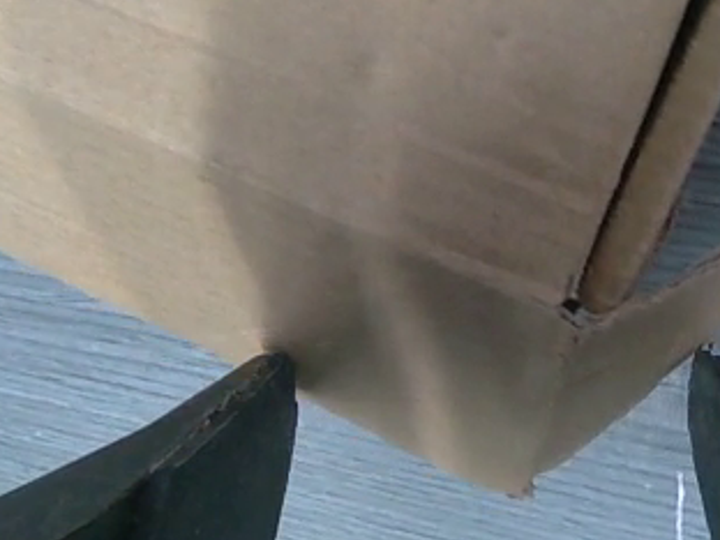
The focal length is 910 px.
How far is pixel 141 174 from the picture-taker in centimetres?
12.7

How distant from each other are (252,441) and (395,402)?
0.079ft

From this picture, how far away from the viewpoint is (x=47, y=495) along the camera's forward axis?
0.095 m

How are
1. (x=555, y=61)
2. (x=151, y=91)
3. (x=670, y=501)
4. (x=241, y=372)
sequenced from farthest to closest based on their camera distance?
(x=670, y=501) → (x=241, y=372) → (x=151, y=91) → (x=555, y=61)

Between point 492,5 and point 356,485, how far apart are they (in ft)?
0.453

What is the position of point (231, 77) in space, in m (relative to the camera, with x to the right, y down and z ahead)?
(-0.015, -0.023, 0.111)

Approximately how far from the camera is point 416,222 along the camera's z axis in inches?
4.24

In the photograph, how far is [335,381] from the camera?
0.148m

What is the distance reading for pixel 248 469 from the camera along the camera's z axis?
5.02 inches

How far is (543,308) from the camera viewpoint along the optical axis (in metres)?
0.105

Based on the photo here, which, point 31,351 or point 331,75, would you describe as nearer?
point 331,75

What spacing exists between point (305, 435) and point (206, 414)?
0.304 ft

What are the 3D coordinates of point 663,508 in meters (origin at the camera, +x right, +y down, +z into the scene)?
(0.061, 0.049, 0.177)

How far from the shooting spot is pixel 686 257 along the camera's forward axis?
0.522ft

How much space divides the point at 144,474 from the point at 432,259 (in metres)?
0.040

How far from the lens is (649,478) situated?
177 mm

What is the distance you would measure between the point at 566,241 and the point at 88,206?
7.6 centimetres

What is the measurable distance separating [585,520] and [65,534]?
13.0cm

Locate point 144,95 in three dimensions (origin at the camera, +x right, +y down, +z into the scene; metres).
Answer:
(-0.026, -0.022, 0.117)

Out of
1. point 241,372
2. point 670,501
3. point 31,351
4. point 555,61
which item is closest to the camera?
point 555,61

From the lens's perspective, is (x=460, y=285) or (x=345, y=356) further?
(x=345, y=356)

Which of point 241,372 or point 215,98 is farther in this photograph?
point 241,372

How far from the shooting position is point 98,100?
12.1cm
